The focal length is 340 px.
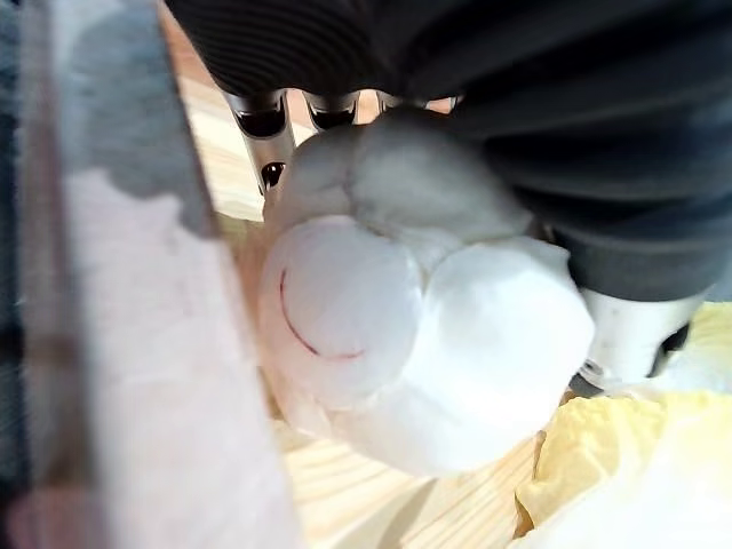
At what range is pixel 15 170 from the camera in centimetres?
8.4

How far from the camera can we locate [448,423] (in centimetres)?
7.0

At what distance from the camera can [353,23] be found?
65mm

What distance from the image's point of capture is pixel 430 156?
6.9cm

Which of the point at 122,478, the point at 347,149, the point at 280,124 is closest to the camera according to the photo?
the point at 122,478

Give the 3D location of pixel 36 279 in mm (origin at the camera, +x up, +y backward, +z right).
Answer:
(1, -77, -76)

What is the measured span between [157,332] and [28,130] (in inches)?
2.22

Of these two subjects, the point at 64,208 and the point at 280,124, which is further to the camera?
the point at 280,124

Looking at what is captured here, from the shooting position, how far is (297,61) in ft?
0.27

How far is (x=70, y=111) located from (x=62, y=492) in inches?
2.98

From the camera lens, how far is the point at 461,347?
68 millimetres

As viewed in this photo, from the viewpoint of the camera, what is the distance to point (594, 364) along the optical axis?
0.09 meters

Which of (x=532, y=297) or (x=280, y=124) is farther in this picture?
(x=280, y=124)

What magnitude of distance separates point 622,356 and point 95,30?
0.14 meters

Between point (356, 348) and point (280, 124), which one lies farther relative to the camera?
point (280, 124)

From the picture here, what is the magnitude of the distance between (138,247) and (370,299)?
0.05 meters

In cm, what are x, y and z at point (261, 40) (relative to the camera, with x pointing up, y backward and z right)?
(5.3, -7.5, -2.5)

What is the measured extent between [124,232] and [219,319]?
0.092ft

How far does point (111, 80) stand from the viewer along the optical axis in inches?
3.03

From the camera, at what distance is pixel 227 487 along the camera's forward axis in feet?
0.23

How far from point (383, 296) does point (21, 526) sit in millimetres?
98

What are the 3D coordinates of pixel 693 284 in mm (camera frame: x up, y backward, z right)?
(0, -68, 63)

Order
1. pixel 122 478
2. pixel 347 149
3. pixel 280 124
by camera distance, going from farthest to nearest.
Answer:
pixel 280 124, pixel 347 149, pixel 122 478
